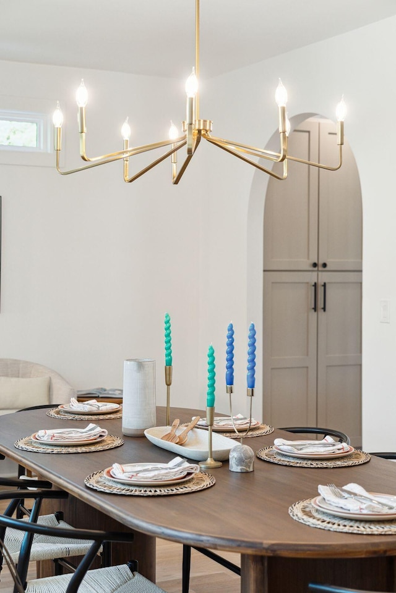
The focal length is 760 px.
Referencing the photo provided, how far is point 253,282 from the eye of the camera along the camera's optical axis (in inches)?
206

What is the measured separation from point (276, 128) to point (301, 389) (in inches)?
76.6

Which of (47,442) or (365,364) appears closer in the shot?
(47,442)

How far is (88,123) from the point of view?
17.8 feet

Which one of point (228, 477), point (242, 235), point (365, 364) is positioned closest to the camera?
point (228, 477)

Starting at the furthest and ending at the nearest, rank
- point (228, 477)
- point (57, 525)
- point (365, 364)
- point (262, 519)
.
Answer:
point (365, 364)
point (57, 525)
point (228, 477)
point (262, 519)

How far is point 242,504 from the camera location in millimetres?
2035

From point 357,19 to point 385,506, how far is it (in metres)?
3.02

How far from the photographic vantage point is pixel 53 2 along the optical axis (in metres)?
3.95

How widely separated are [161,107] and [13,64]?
1.12m

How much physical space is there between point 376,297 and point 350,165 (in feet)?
6.44

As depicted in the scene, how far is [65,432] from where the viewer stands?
2.79 meters

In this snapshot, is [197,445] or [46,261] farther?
[46,261]

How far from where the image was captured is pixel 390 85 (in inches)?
158

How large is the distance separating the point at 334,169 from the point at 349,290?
3185 millimetres

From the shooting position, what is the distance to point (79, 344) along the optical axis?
5.43 metres

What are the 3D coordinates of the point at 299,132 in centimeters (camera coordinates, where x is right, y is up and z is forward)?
(75, 122, 562)

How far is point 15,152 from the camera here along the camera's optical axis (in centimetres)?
520

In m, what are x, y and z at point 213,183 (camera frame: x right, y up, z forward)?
(0.12, 0.84, 5.63)

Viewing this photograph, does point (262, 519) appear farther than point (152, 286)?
No

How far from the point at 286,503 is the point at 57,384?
3.22 metres

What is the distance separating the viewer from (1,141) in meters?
5.19

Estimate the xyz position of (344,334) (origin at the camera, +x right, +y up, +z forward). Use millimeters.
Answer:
(1117, -290, 5793)
